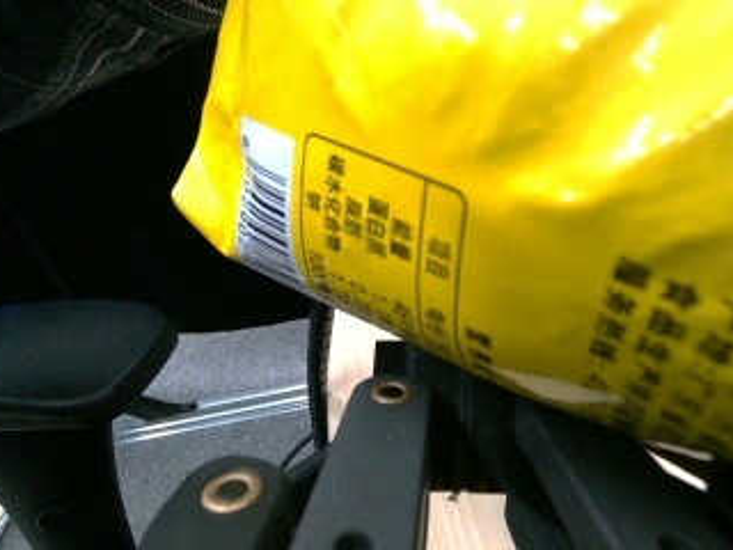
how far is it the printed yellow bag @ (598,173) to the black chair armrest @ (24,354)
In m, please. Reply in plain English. Roughly 0.322 m.
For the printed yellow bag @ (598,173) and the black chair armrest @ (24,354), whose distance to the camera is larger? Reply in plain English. The black chair armrest sits farther back.
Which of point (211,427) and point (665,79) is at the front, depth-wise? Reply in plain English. Point (665,79) is nearer the lens.
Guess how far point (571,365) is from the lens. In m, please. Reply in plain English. It's 0.060 m away.
